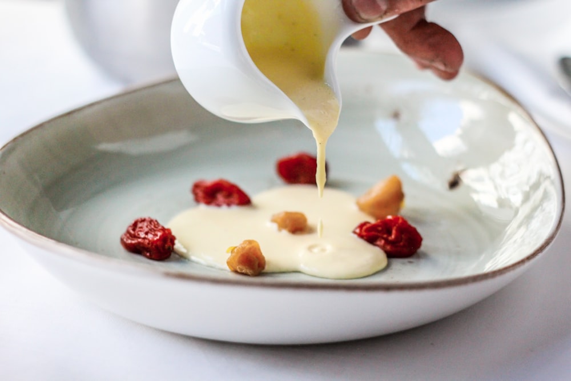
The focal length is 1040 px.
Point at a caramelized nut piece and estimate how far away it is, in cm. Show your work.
Position in the image: (382, 198)
Opposite edges: (363, 211), (402, 185)
Size in pixels = sqrt((402 - 363)^2 + (211 - 185)^2) = 47 px
Real size: about 1.8 cm
Depth = focal length * real size / size in pixels = 1040 * 1.8 / 47 = 39.8 cm
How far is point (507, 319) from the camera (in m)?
0.34
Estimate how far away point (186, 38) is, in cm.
33.7
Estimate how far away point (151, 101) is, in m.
0.43
